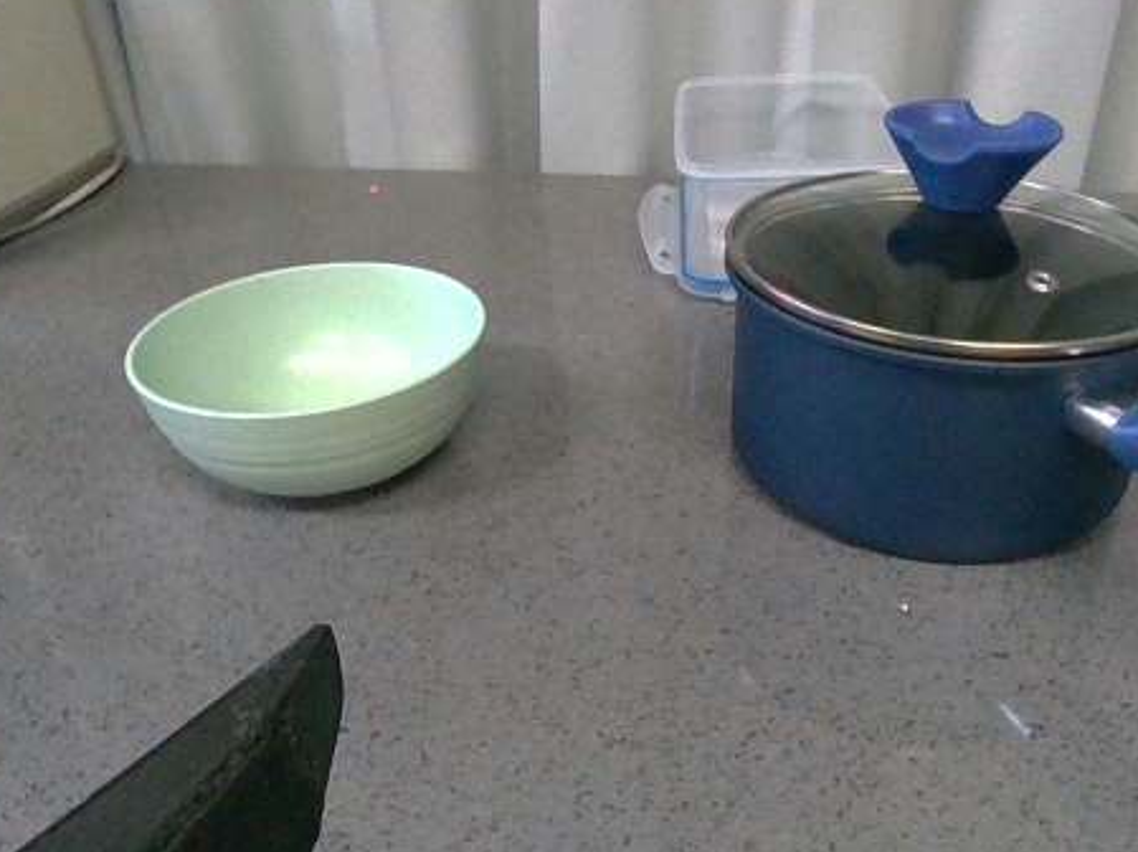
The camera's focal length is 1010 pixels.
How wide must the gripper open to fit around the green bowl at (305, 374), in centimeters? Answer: 11.2 centimeters
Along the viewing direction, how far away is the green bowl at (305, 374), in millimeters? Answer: 433 millimeters
